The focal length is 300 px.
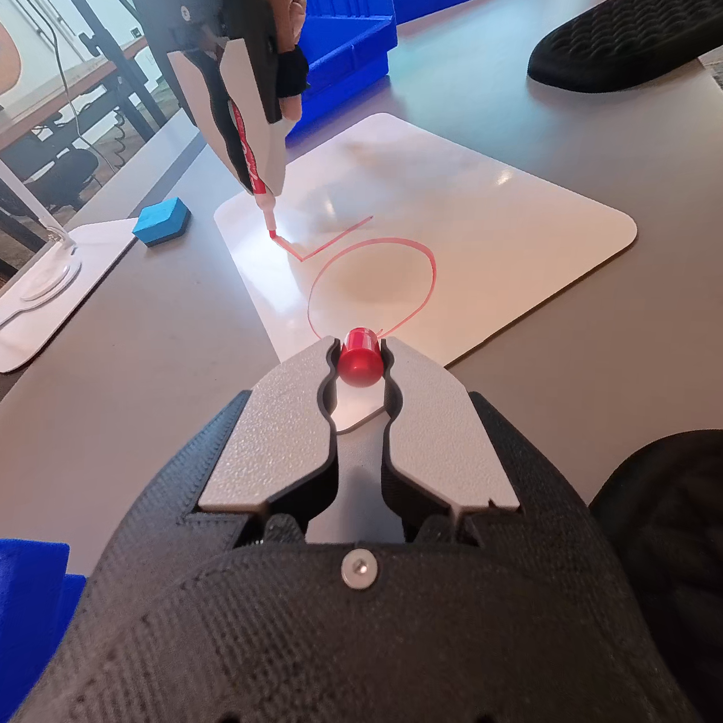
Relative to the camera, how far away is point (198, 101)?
0.215 meters

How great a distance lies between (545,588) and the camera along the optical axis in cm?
4.8

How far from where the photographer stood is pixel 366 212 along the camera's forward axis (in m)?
0.264

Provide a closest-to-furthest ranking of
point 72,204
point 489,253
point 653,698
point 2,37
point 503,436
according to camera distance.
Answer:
point 653,698 < point 503,436 < point 489,253 < point 2,37 < point 72,204

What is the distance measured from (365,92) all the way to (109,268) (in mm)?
388

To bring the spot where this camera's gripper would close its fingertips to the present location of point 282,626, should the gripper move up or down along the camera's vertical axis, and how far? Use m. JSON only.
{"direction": "down", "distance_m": 0.047}

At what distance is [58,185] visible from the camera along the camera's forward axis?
1.730 meters

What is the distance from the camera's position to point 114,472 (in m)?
0.198

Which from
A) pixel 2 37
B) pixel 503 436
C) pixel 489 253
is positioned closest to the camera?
pixel 503 436

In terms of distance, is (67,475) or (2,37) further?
(2,37)

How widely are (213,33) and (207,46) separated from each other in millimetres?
35

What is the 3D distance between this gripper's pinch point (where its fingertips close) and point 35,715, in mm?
126

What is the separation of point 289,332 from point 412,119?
0.284 m

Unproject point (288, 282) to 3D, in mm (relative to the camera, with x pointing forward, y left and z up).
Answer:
(245, 59, 64)

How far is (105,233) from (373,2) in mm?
449

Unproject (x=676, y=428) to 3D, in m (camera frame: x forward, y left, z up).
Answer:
(0.127, -0.132, -0.028)

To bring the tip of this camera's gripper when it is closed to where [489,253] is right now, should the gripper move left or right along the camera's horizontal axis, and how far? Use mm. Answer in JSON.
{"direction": "right", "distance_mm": 86}

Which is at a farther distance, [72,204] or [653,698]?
[72,204]

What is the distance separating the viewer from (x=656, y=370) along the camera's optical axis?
0.140 meters

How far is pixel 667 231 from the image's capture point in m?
0.175

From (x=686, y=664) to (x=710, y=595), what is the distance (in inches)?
0.80

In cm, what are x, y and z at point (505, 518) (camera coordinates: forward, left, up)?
(6.2, -2.9, -3.2)

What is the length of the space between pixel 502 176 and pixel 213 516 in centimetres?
28.7

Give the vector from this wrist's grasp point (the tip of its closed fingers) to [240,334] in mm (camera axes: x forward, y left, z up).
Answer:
(87, 92, 12)

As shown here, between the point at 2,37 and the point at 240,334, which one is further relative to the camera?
the point at 2,37

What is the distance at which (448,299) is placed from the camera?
0.192m

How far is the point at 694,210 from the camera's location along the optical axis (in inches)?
6.97
